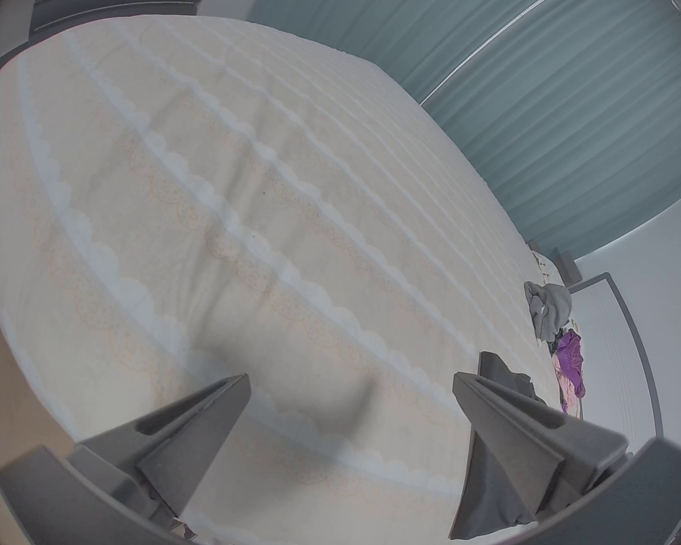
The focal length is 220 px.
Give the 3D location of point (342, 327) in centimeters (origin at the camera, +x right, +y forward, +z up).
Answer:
(0.1, 15.2, -3.8)

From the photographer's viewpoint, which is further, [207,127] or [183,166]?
[207,127]

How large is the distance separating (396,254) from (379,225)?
35 mm

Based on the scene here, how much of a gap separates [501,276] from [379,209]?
1.248ft

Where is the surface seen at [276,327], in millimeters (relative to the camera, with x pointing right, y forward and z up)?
(-38, 126, -32)

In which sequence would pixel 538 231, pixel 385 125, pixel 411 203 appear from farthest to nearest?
pixel 538 231
pixel 385 125
pixel 411 203

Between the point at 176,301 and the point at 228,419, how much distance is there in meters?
0.06

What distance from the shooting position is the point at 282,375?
0.12 meters

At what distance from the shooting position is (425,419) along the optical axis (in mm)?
157

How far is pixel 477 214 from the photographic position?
1.728 feet

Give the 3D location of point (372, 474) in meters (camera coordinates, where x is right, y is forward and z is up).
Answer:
(0.020, 0.114, -0.134)

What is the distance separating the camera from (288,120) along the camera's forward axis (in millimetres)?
215

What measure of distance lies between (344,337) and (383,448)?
8.5 cm

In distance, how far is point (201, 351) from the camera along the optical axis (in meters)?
0.10

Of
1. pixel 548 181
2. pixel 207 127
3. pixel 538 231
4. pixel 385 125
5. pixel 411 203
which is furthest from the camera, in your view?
pixel 538 231

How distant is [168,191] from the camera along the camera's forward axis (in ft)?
0.38

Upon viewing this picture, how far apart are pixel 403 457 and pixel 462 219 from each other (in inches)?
16.89

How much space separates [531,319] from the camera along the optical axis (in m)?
0.48

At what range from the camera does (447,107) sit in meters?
1.11

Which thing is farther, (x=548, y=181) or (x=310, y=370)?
(x=548, y=181)

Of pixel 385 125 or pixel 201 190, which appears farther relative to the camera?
pixel 385 125

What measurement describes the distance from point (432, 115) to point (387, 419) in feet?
5.38

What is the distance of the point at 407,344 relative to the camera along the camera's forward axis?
0.18 metres
